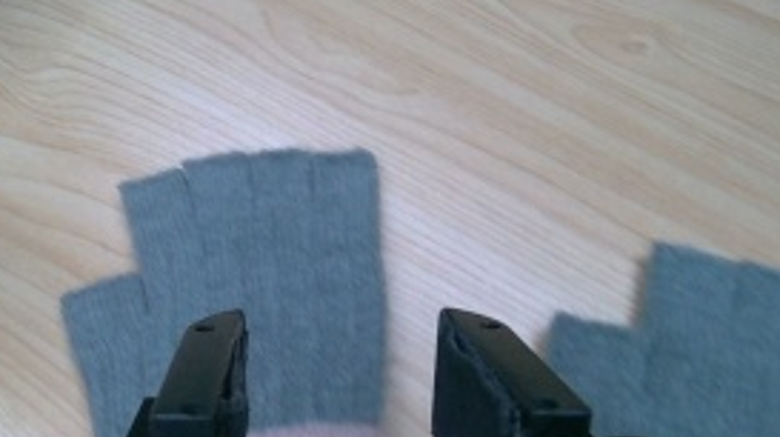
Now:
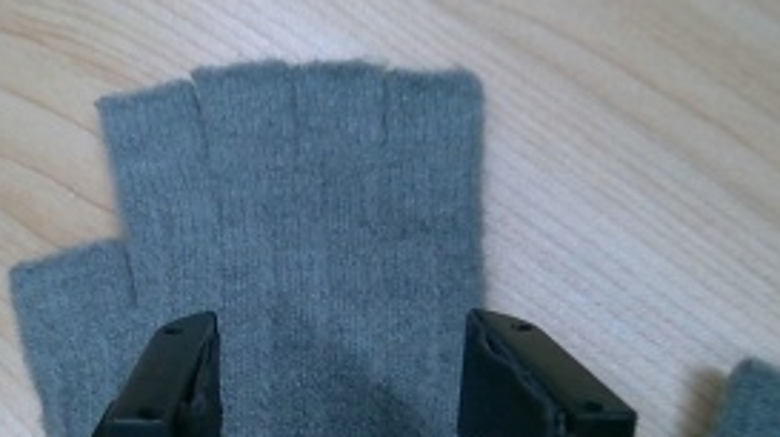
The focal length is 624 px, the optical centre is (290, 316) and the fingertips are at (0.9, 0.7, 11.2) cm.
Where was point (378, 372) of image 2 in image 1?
[315, 341]
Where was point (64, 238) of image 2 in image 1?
[95, 277]
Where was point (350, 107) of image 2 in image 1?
[288, 177]
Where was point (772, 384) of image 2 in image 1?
[574, 327]
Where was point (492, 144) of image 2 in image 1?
[385, 195]
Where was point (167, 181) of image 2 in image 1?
[168, 232]
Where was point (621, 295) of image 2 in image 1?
[480, 285]
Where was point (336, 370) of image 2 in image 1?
[286, 342]
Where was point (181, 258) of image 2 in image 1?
[179, 279]
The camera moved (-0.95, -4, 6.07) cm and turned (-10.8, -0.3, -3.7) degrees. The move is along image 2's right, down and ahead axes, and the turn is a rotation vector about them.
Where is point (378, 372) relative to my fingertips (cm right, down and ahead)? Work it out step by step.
Same point in image 1: (315, 341)
Lens distortion: small
Corrected for the turn = (315, 341) rotated by (10.8, 0.3, 3.7) degrees = (321, 224)
Disparity in y = 224 - 372 = -148 px
Pixels from centre = 224 - 316 = -92 px
Depth = (focal length · move down - pixels from centre · move ahead) / disparity = (624 · (-4) - (-92) · 6.07) / (-148) = (-2496 - (-558.44)) / (-148) = -1937.56 / (-148) = 13.1 cm
Right of the camera = (x - centre x) · depth / focal length = (378 - 290) · 13.1 / 624 = 1.8 cm
Down from the camera = (y - centre y) · depth / focal length = (372 - 316) · 13.1 / 624 = 1.2 cm
From the fingertips = (right, down, depth) - fingertips = (1.8, 1.2, 13.1) - (0.9, 0.7, 11.2) = (0.9, 0.5, 1.9) cm
Between the fingers? no
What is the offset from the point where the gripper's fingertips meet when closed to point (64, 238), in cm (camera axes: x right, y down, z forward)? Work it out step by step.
Same point in image 1: (95, 277)
Lens distortion: small
Corrected for the turn = (95, 277) rotated by (10.8, 0.3, 3.7) degrees = (99, 143)
Disparity in y = 143 - 238 = -95 px
Pixels from centre = 143 - 316 = -173 px
Depth = (focal length · move down - pixels from centre · move ahead) / disparity = (624 · (-4) - (-173) · 6.07) / (-95) = (-2496 - (-1050.11)) / (-95) = -1445.89 / (-95) = 15.2 cm
Right of the camera = (x - centre x) · depth / focal length = (64 - 290) · 15.2 / 624 = -5.5 cm
Down from the camera = (y - centre y) · depth / focal length = (238 - 316) · 15.2 / 624 = -1.9 cm
From the fingertips = (right, down, depth) - fingertips = (-5.5, -1.9, 15.2) - (0.9, 0.7, 11.2) = (-6.4, -2.6, 4.0) cm
Between the fingers? no
